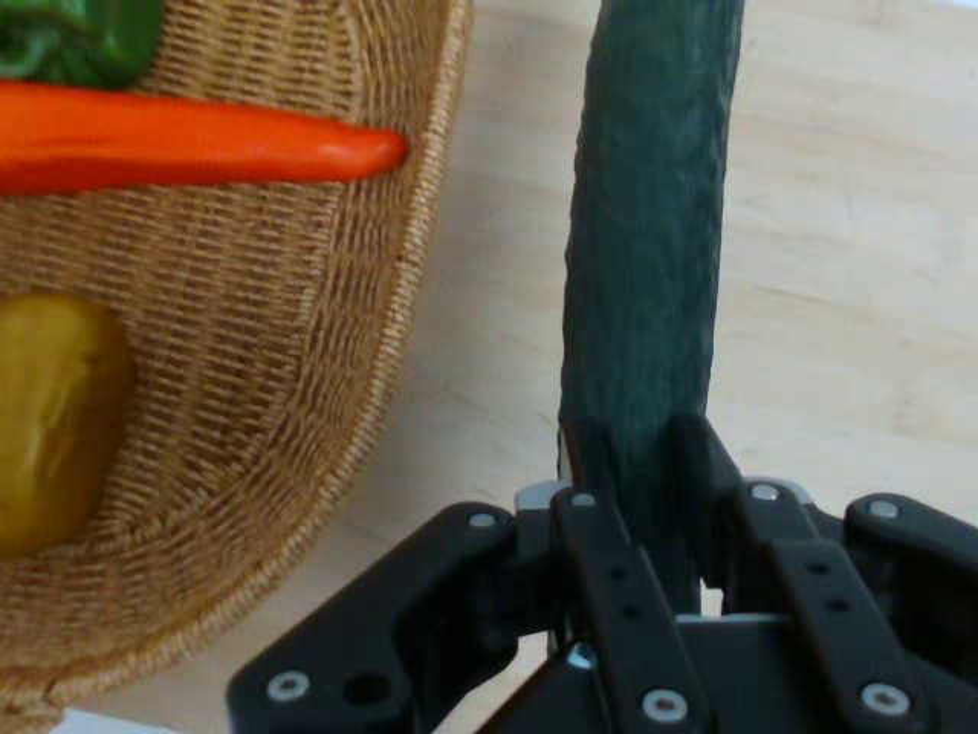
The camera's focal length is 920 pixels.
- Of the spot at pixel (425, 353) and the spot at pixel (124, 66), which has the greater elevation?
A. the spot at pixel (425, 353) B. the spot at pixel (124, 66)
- B. the spot at pixel (124, 66)
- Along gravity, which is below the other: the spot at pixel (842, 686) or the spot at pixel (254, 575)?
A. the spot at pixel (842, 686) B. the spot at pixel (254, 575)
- B. the spot at pixel (254, 575)
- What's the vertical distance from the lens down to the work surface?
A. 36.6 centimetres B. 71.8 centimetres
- A. 36.6 centimetres
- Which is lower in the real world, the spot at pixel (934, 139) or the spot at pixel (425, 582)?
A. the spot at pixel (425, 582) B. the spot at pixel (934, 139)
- B. the spot at pixel (934, 139)
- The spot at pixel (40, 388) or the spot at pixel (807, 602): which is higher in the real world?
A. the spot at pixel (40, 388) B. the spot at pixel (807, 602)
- B. the spot at pixel (807, 602)
